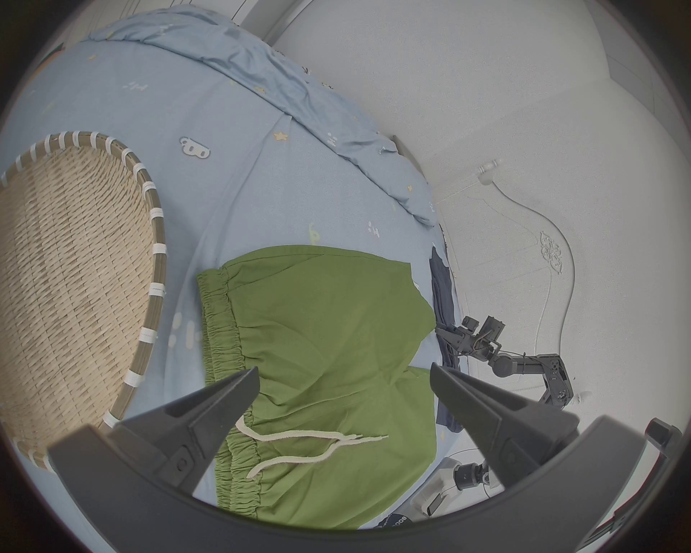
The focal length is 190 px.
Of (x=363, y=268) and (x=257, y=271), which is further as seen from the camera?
(x=363, y=268)

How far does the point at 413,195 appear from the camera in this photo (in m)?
0.693

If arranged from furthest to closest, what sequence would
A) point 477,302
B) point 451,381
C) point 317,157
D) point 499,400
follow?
point 477,302 → point 317,157 → point 451,381 → point 499,400

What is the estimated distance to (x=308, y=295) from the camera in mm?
232

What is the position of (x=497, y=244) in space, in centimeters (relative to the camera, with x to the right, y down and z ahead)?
(82.6, -17.3, 83.1)

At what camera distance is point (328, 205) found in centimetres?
36.3

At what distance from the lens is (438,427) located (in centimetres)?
42.0

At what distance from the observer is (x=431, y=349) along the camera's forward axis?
1.660 ft

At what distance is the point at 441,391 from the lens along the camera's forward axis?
0.078m

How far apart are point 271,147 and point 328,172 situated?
0.484ft

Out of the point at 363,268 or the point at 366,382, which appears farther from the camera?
the point at 363,268

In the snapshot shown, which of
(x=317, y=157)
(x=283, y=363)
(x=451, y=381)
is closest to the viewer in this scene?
(x=451, y=381)

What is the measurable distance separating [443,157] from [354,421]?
1854mm

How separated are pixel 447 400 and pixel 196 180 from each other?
322 millimetres

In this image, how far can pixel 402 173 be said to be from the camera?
65.7 cm

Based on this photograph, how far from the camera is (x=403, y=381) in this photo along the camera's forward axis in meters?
0.347

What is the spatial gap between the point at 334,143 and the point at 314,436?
0.611 meters

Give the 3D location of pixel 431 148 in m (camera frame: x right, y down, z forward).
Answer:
(0.767, -1.134, 1.364)

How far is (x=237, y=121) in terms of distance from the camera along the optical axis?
0.823 ft

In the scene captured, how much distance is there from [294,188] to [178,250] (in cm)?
21.8

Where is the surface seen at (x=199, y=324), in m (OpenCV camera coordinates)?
(-0.144, 0.047, 0.154)

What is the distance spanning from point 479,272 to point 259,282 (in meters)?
1.073

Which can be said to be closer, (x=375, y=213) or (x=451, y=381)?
(x=451, y=381)
